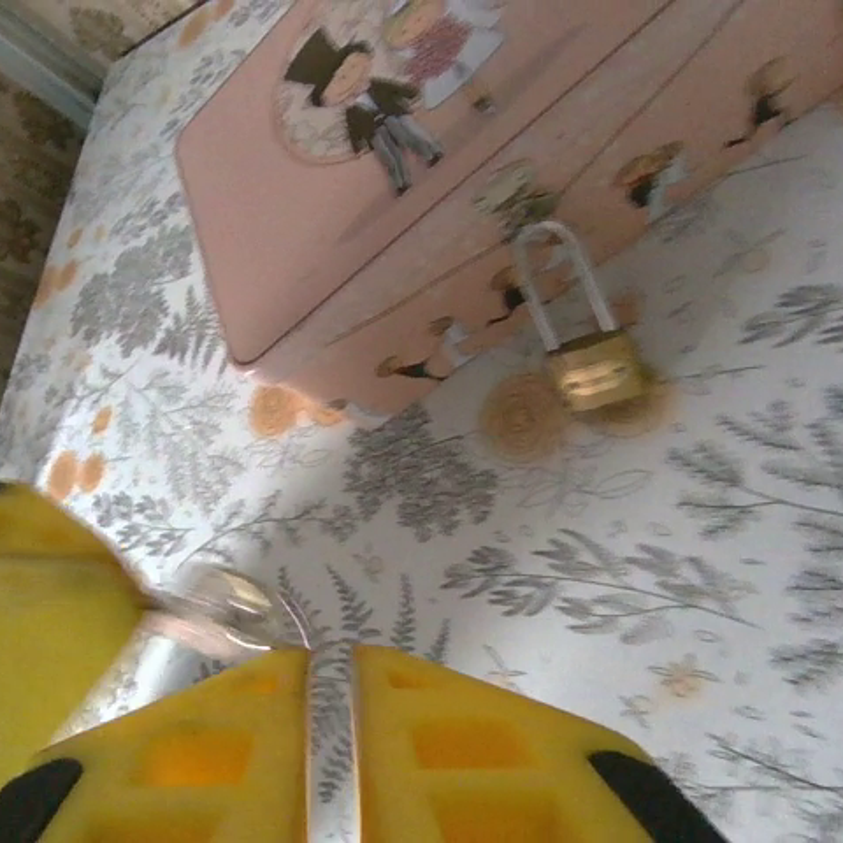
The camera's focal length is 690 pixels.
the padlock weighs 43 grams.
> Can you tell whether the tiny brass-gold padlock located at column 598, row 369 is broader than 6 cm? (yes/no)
No
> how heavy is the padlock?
it weighs 43 grams.
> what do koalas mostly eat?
koalas mostly eat eucalyptus leaves.
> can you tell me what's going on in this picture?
a pink box decorated with little cartoon figures sits on a white surface with a grey and orange plant pattern. a brass padlock with a long shackle is at the front of the box. yellow gripper jaws show at the bottom of the view.
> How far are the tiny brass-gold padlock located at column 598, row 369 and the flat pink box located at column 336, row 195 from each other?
11.9 cm
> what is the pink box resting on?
it's resting on a white surface printed with grey and orange plants.
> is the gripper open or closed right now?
it's nearly closed, with just a narrow gap between the jaws.
